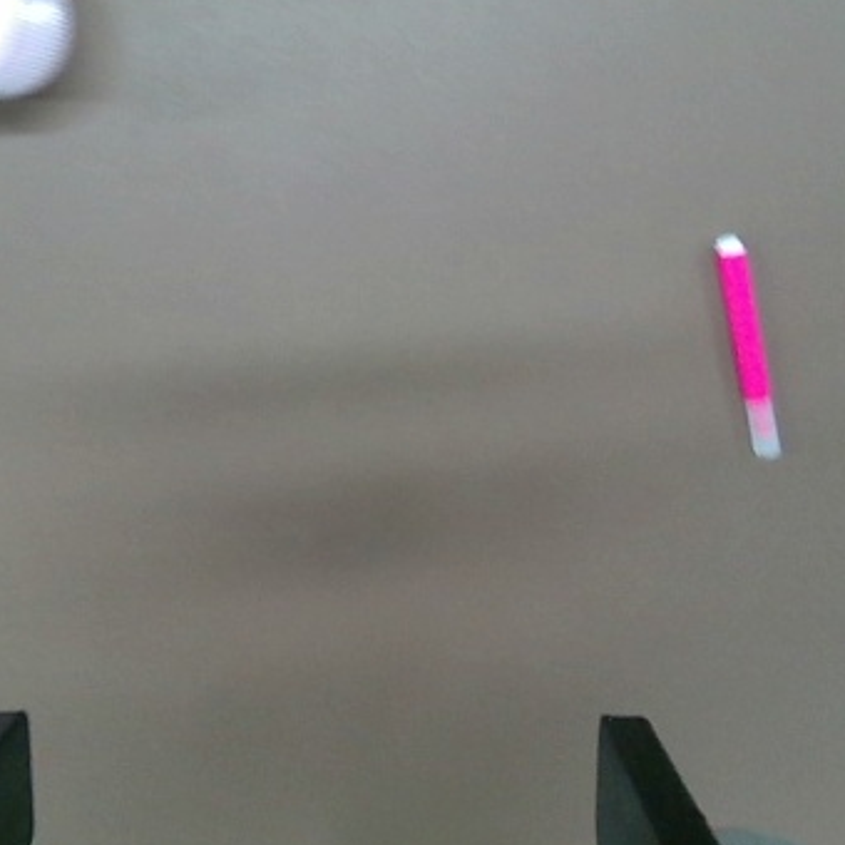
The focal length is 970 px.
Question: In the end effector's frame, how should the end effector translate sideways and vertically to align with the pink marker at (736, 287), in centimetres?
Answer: Right by 21.3 cm; up by 7.8 cm.

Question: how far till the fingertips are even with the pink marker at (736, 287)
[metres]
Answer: 0.388 m.

